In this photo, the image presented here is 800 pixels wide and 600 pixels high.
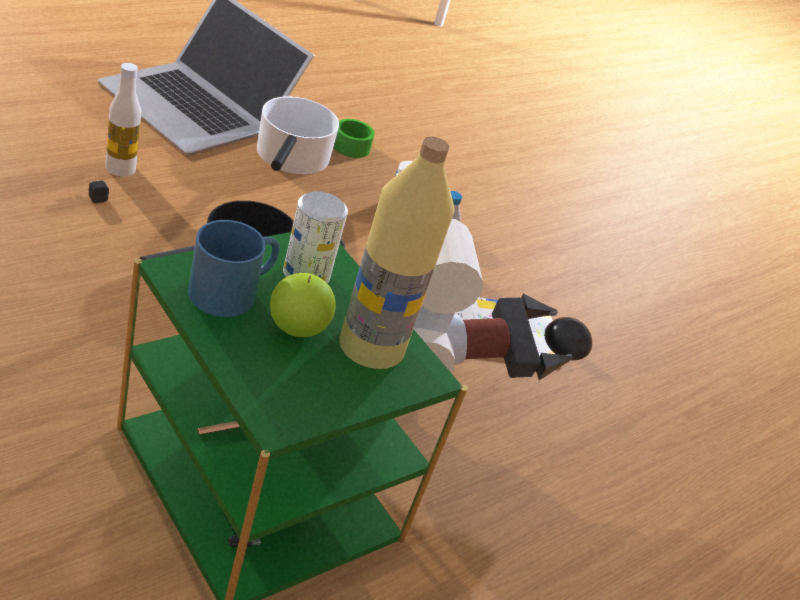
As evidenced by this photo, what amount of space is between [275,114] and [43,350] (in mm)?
861

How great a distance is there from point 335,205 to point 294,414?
0.964 ft

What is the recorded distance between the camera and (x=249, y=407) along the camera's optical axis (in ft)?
3.76

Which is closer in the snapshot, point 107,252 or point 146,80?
point 107,252

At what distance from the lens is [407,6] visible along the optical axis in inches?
118.37

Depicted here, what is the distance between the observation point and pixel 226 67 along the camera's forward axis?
2.30 m

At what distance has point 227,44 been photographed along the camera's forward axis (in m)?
2.30

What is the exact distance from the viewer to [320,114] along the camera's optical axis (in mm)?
2224

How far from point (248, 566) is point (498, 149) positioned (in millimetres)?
1414

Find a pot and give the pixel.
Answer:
(299, 124)

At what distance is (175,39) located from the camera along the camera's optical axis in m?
2.48

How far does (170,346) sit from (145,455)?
174 millimetres

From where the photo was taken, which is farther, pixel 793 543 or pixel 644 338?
pixel 644 338

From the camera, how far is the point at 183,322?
1227 millimetres

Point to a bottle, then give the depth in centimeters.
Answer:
(399, 260), 114.2 centimeters

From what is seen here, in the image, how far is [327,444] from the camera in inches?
52.92

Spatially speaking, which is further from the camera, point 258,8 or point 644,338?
point 258,8

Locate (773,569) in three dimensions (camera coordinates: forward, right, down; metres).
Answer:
(1.612, 0.614, 0.443)

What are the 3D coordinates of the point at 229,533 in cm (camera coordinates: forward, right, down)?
(138.3, -24.0, 32.9)
